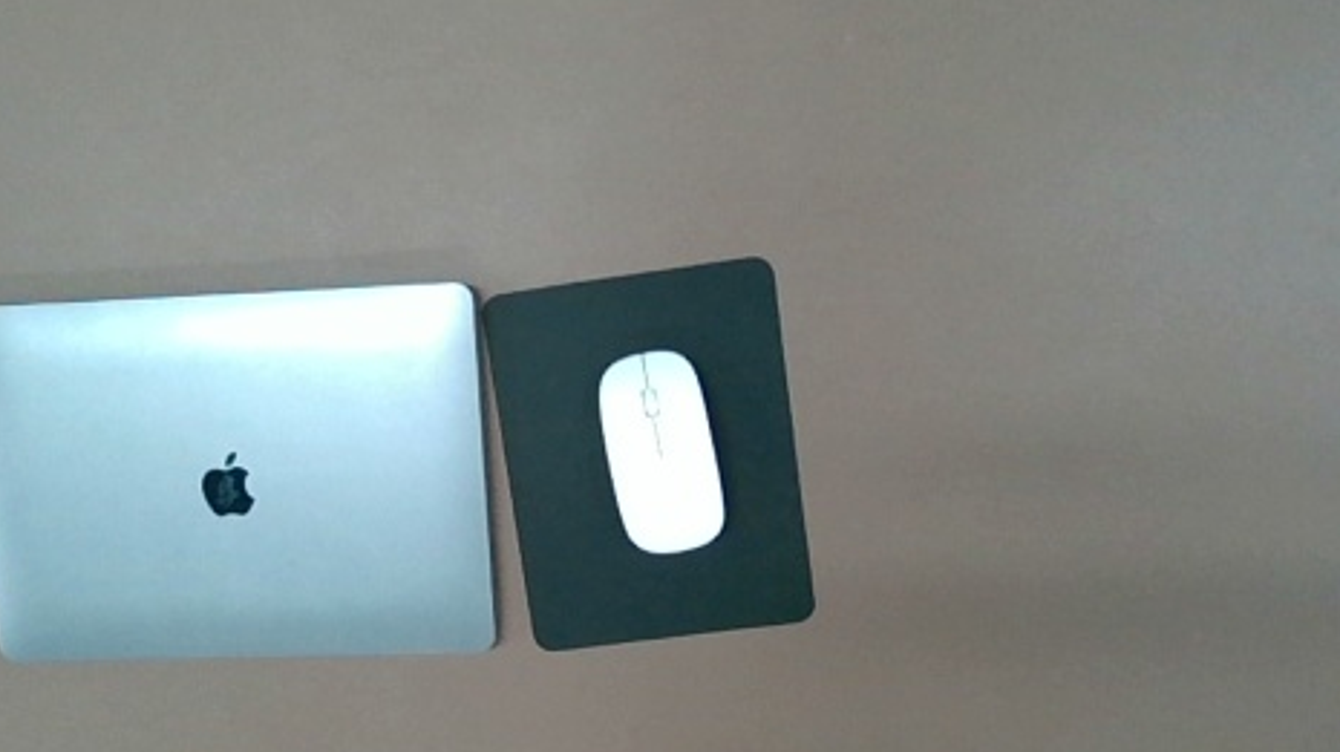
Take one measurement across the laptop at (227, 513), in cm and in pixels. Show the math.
Actual size ≈ 20.9 cm
Edge pixels: (217, 297), (235, 654)
Apparent size = √((235 − 217)² + (654 − 297)²) = 357 px
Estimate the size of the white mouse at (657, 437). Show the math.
Actual size ≈ 11.1 cm
Edge pixels: (642, 356), (679, 551)
Apparent size = √((679 − 642)² + (551 − 356)²) = 198 px
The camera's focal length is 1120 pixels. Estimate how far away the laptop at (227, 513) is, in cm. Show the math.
Distance from the camera = focal length × actual size / apparent size = 1120 × 20.9 / 357 = 65.6 cm
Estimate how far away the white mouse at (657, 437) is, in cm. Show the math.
Distance from the camera = focal length × actual size / apparent size = 1120 × 11.1 / 198 = 62.8 cm
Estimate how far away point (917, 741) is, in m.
0.651
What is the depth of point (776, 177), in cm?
61.2
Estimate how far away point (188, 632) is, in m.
0.662
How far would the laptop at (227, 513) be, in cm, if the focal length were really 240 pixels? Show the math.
Distance from the camera = focal length × actual size / apparent size = 240 × 20.9 / 357 = 14.1 cm
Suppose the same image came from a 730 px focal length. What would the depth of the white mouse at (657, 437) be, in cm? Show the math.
Distance from the camera = focal length × actual size / apparent size = 730 × 11.1 / 198 = 40.9 cm
